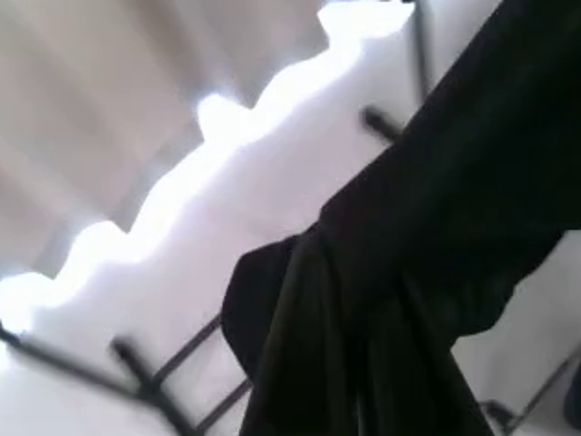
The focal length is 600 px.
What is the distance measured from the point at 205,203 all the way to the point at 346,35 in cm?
50.1

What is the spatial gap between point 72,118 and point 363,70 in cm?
61.8

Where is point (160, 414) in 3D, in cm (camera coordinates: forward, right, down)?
(102.6, -22.8, 34.8)

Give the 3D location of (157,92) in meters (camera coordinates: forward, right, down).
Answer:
(1.134, -0.249, -0.232)

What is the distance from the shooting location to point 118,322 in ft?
3.782

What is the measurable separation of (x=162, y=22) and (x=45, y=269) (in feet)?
1.785

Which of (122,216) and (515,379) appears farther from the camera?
(122,216)

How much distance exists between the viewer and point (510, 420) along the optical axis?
36.35 inches

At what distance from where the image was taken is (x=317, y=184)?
121.6 cm

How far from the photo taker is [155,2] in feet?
3.376

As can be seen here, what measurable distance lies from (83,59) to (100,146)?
17.4cm

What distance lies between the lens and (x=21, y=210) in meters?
1.098

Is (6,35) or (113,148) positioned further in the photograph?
(113,148)

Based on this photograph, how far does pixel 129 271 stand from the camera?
3.925 ft

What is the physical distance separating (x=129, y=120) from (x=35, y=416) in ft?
1.914

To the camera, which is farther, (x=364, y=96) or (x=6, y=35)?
(x=364, y=96)

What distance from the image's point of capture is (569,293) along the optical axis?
3.315 ft

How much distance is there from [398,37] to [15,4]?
31.18 inches

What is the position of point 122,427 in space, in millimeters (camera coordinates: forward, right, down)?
(1049, -304, 380)

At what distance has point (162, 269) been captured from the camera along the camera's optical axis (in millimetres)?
1188

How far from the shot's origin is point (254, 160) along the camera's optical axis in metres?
1.263
